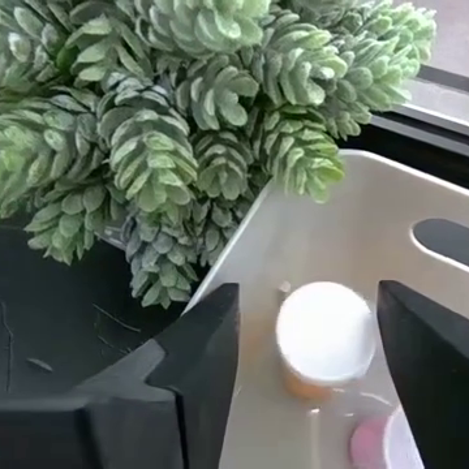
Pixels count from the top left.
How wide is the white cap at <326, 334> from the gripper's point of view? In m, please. Approximately 0.024 metres.
